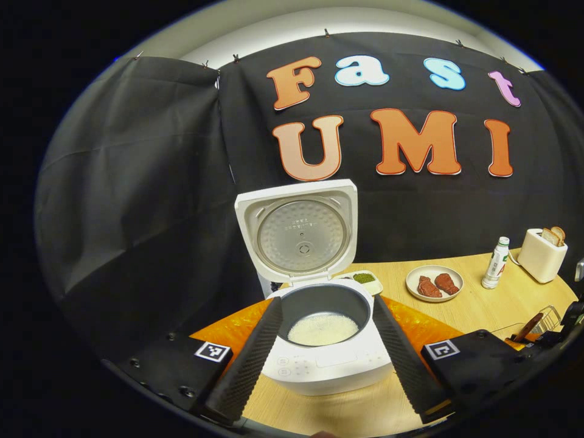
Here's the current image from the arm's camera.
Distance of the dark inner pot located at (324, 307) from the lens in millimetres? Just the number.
454
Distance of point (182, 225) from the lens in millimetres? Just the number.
739
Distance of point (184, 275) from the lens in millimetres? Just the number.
705
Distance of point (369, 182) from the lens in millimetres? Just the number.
751
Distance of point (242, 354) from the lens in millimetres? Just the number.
72
